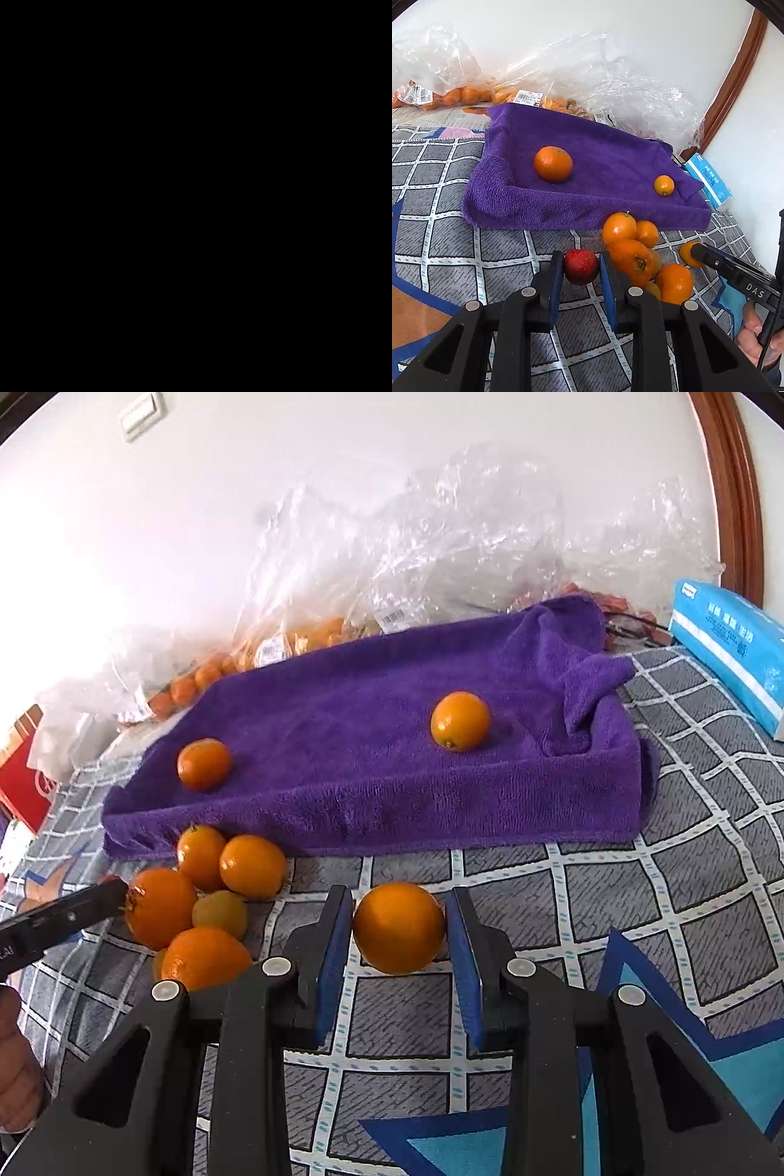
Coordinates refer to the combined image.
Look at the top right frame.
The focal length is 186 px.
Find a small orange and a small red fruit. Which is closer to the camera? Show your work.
Small orange: at (664, 185), depth: about 26.9 cm
Small red fruit: at (581, 265), depth: about 10.9 cm
Compare the depths: 10.9 < 26.9
Closer to the camera: small red fruit
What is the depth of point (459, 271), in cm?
9.9
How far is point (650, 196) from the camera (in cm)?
26.7
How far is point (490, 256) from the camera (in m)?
0.12
